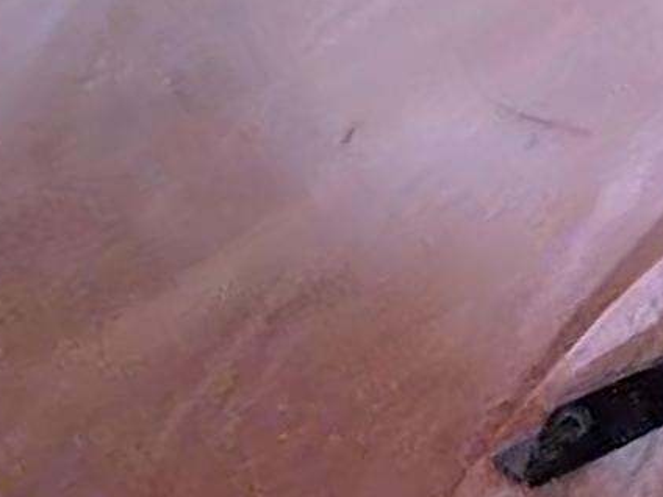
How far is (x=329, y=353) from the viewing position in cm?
42.7

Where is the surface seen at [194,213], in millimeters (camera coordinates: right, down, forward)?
(-53, -15, 454)

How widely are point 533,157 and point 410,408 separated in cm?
11.1

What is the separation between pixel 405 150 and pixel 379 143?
12mm

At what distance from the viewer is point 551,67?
1.442ft

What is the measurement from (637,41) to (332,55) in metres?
0.128

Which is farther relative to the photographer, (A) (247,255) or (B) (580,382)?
(A) (247,255)

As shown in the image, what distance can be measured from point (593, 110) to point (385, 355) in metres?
0.129

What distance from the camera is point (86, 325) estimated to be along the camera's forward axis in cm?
44.4

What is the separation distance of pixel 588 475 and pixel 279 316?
0.133 metres

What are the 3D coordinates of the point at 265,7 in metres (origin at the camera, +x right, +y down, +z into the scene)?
(-0.028, -0.104, 0.476)

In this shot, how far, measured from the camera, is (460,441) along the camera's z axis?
0.410 metres

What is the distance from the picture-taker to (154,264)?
45.0 centimetres

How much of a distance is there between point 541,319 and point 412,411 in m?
0.060

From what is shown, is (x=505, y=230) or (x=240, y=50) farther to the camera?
(x=240, y=50)

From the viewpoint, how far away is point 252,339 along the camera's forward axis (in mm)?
432

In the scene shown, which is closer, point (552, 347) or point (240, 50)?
point (552, 347)

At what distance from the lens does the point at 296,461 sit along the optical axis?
0.418m

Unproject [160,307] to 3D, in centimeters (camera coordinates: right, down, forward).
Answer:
(-6.4, 2.2, 44.3)

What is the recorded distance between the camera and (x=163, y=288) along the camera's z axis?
1.460 ft

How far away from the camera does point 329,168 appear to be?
448 mm
